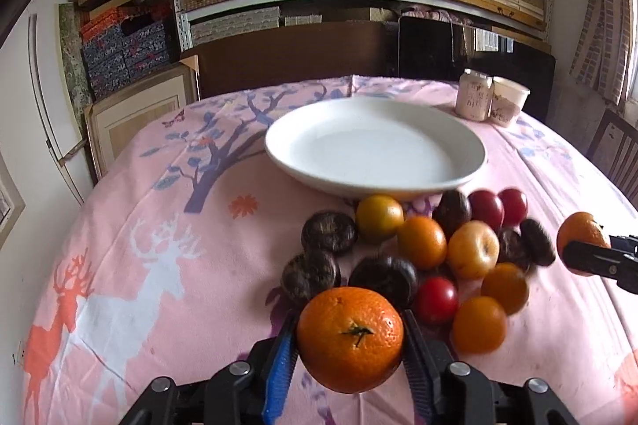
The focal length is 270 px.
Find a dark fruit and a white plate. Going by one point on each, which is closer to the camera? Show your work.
Dark fruit: pixel (331, 232), depth ≈ 20.0 cm
White plate: pixel (358, 147), depth ≈ 31.3 cm
Comparison: 20.0 < 31.3
Closer: dark fruit
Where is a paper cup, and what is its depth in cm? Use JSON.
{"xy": [510, 95], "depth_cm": 35.3}
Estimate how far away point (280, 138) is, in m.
0.295
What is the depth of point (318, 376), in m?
0.096
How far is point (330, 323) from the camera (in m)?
0.095
